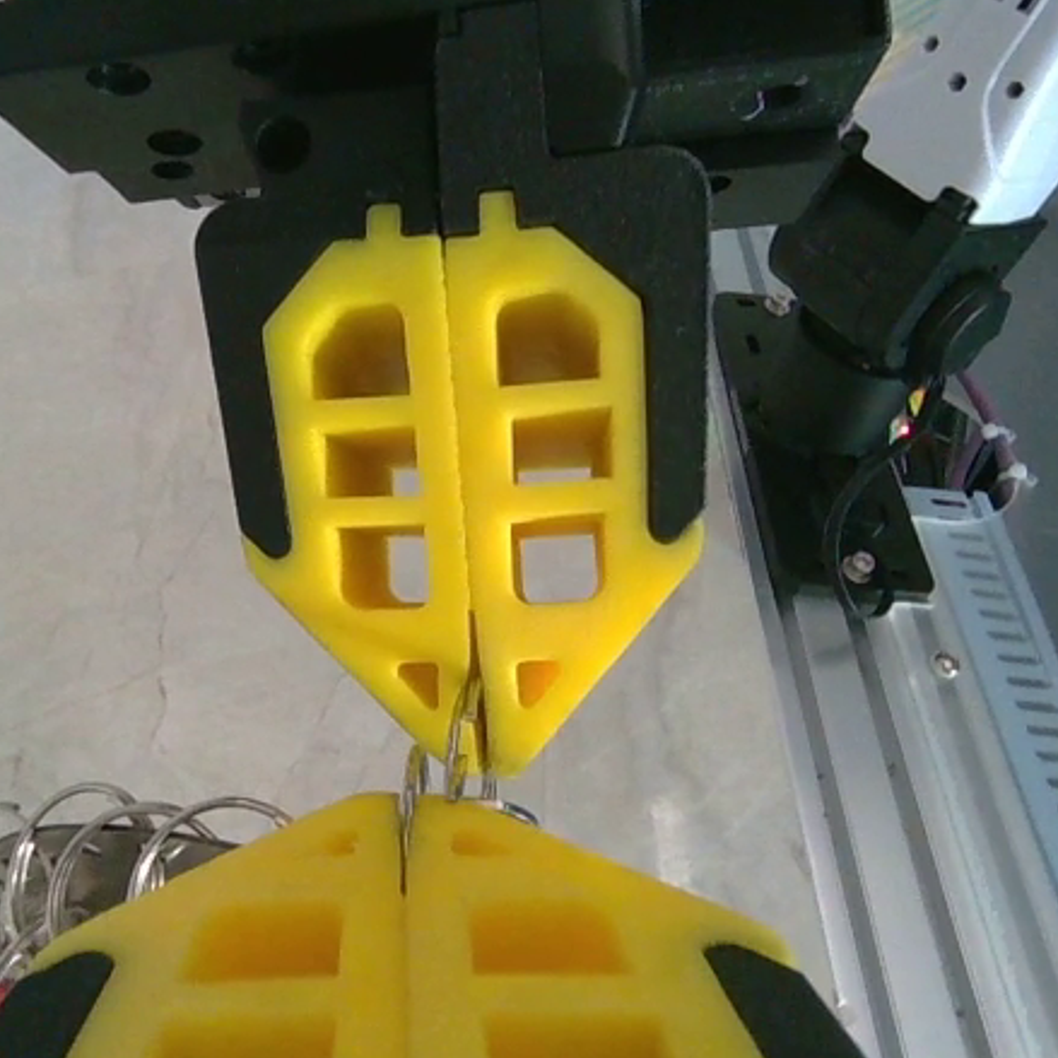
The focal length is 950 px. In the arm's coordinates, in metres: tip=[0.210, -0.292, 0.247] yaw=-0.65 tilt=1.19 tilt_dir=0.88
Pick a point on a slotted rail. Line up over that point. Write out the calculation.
Slotted rail: pixel (994, 704)
Spot straight below the gripper: below the picture
Gap right in the picture ~ 0.261 m
Gap up in the picture ~ 0.152 m
Picture right, in the arm's axes = (cos(yaw), sin(yaw)) = (cos(-0.65), sin(-0.65)) = (0.796, -0.605)
Picture up, in the arm's axes = (-sin(yaw), cos(yaw)) = (0.605, 0.796)
Move = gap right * picture right + gap up * picture up = 0.261 * (0.796, -0.605) + 0.152 * (0.605, 0.796) = (0.300, -0.037) m
New position = tip + move = (0.210, -0.292) + (0.300, -0.037) = (0.510, -0.329) m
Length of the move = sqrt(0.300**2 + (-0.037)**2) = 0.302 m
Lined up before the move (within 0.02 m)? 0.302 >= 0.02, so no
